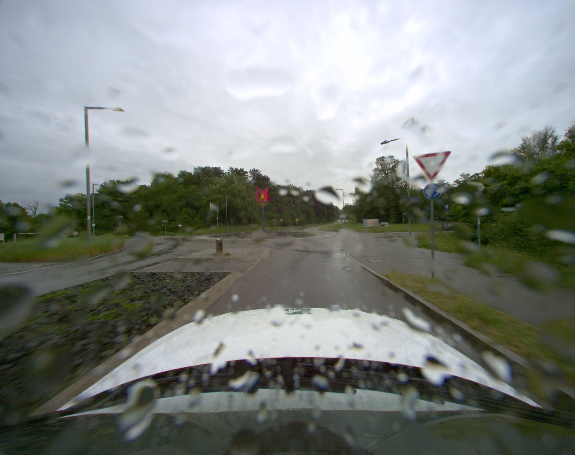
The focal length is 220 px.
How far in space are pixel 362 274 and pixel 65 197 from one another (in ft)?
255

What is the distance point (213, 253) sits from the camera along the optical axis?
34.6ft

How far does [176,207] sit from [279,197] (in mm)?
32301

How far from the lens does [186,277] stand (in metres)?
5.84

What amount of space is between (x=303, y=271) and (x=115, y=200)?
72.0m

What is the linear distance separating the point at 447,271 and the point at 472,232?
16656 mm

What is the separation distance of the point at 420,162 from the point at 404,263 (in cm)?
445

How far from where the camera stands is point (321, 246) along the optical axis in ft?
50.2

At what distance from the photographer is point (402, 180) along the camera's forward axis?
5.85 metres

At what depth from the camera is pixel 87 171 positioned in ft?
40.1

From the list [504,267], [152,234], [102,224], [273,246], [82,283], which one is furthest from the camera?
[102,224]

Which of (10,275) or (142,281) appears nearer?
(142,281)

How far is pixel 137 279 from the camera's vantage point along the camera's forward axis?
5561 millimetres

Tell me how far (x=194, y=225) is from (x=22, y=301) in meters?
47.7

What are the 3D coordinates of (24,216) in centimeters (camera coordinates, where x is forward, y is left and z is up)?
(7118, 8830, 324)

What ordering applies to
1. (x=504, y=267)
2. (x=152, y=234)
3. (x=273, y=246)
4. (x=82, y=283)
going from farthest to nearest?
(x=152, y=234) > (x=273, y=246) > (x=504, y=267) > (x=82, y=283)

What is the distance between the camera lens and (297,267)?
8.10 m

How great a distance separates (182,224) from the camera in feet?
166

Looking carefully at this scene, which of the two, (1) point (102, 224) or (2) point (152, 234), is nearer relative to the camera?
(2) point (152, 234)

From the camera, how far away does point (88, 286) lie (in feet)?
16.8

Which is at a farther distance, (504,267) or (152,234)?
(152,234)

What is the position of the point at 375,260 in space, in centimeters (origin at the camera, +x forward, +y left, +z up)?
(912, -358, -144)

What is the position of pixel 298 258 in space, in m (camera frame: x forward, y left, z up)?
(10.46, -0.32, -1.53)
